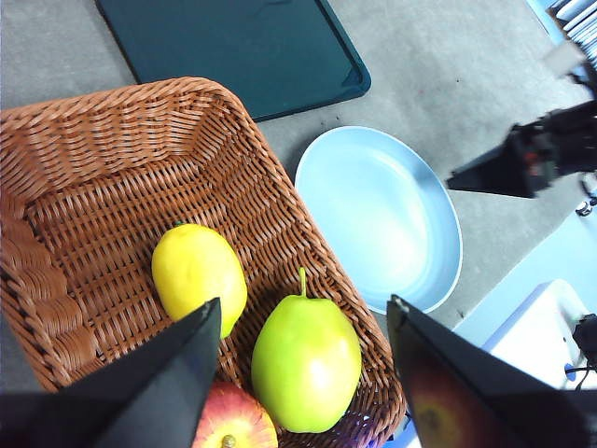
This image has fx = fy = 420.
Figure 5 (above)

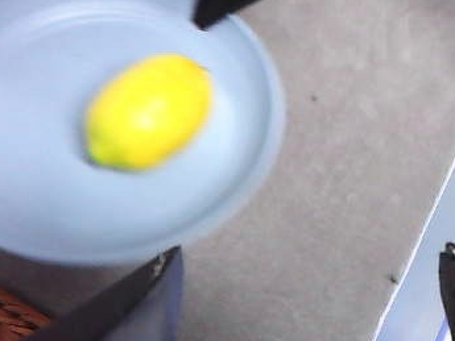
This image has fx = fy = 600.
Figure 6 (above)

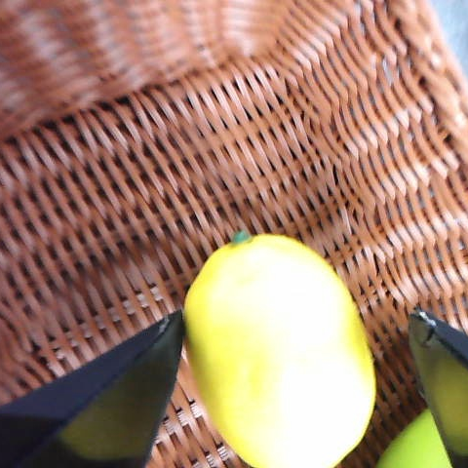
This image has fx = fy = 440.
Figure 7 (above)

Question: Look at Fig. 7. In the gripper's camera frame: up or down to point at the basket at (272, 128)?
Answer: Up

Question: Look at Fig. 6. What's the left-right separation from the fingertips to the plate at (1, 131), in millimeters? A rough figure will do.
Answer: 193 millimeters left

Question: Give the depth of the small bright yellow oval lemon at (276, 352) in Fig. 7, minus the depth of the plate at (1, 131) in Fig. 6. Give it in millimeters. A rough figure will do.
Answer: -253 millimeters

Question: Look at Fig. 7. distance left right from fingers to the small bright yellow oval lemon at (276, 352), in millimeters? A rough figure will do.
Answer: 6 millimeters left

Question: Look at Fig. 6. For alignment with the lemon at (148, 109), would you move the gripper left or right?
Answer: Left

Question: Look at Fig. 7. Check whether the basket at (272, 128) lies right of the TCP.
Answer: No

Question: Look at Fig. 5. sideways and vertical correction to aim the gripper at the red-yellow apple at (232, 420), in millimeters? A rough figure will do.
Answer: 42 millimeters left, then 120 millimeters down

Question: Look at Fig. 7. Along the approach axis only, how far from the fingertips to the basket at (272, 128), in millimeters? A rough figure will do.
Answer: 73 millimeters

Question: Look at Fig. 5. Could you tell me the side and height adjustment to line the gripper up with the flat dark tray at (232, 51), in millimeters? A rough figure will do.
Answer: 73 millimeters left, then 85 millimeters up

